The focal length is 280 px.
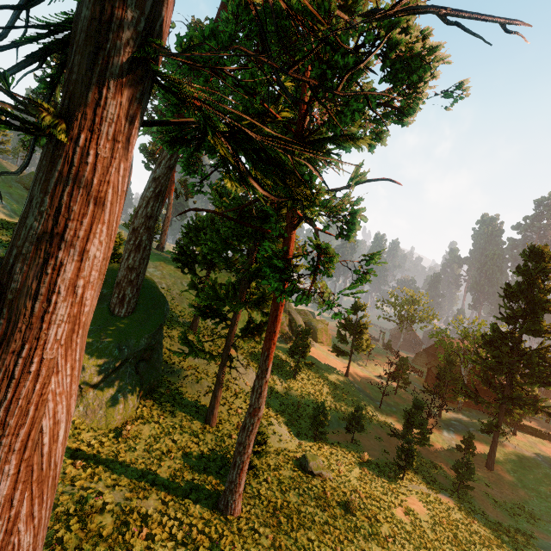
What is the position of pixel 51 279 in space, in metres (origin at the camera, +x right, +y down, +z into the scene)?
(-3.50, 0.06, 4.30)

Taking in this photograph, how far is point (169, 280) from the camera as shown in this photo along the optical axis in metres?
38.7

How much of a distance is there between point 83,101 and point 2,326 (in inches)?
145

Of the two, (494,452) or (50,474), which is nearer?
(50,474)

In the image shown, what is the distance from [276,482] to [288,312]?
34.0 meters

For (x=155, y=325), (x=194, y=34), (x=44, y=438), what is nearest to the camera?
(x=44, y=438)

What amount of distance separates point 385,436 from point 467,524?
11.5m

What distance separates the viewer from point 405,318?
60.4 m

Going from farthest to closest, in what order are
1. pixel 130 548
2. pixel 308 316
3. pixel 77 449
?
pixel 308 316 > pixel 77 449 > pixel 130 548

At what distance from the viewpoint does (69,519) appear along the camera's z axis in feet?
28.9

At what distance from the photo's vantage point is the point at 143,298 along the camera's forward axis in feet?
63.6

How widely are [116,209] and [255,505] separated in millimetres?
15211

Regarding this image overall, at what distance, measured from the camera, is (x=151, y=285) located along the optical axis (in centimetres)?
2106

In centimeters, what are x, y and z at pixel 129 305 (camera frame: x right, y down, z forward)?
(-935, 190, 1766)

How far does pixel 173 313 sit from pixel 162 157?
18.2 m

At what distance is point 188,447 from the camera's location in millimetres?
15484

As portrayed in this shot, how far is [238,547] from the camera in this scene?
10469mm

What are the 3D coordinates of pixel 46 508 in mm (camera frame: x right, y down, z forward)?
(-4025, 4101, 4852)

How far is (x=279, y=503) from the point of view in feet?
46.4

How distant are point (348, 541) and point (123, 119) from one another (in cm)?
1942

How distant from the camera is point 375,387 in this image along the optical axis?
142 ft

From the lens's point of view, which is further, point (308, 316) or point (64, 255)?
point (308, 316)

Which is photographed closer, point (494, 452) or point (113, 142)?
point (113, 142)
